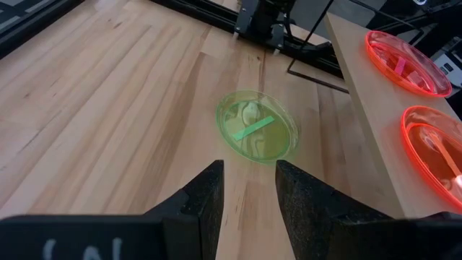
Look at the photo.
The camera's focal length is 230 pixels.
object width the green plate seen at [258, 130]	15.3 centimeters
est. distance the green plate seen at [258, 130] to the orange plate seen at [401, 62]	26.7 centimeters
